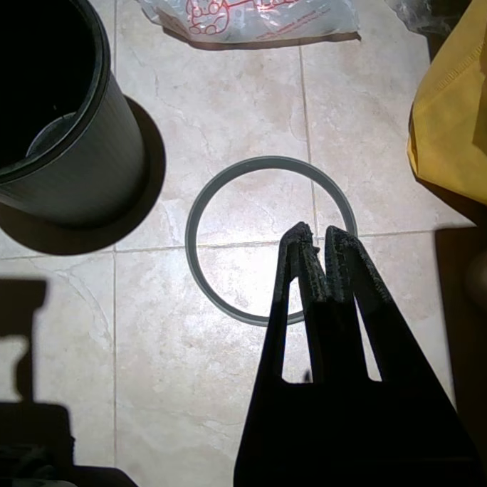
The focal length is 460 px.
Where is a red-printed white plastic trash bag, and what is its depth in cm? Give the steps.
Pixel: (208, 20)
Opposite edges: (152, 21), (357, 21)
Span in the image = 357 - 152 = 205 px
Actual span ~ 33.3 cm
Depth = focal length * actual span / span in the image = 460 * 33.3 / 205 = 74.7 cm
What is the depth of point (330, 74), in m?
0.739
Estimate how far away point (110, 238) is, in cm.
68.8
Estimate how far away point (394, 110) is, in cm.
73.2
